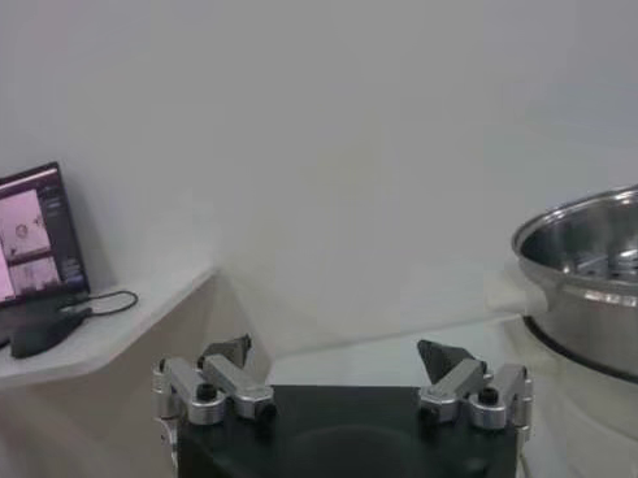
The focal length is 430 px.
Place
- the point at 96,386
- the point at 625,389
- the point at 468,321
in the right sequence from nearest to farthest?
the point at 625,389 < the point at 468,321 < the point at 96,386

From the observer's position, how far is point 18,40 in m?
0.79

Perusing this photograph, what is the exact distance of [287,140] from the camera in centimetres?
74.0

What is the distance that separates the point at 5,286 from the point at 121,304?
35.9 cm

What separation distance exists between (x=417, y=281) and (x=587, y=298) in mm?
446

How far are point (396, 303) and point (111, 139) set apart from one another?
606 millimetres

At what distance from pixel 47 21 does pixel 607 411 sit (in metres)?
1.00

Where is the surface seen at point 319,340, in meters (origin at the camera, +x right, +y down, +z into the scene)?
(0.000, 0.189, 0.795)

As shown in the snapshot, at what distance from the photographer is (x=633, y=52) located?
623 mm

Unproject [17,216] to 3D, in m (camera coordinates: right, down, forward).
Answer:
(-0.585, -0.044, 0.823)

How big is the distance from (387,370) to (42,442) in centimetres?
82.0

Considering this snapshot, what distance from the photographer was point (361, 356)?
2.398 ft

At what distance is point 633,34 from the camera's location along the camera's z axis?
619mm

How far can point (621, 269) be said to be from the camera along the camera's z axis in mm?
452

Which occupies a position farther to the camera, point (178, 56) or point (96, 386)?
point (96, 386)

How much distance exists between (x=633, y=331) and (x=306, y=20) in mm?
633

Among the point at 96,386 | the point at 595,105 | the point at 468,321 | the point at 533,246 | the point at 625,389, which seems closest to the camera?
the point at 625,389

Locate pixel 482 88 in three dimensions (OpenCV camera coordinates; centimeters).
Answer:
(25.6, -23.4, 67.1)

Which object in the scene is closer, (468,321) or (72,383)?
(468,321)

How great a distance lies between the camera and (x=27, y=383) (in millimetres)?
484

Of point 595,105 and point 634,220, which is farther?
point 595,105

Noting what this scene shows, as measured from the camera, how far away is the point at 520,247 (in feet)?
1.38

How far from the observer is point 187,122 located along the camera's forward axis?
765 mm
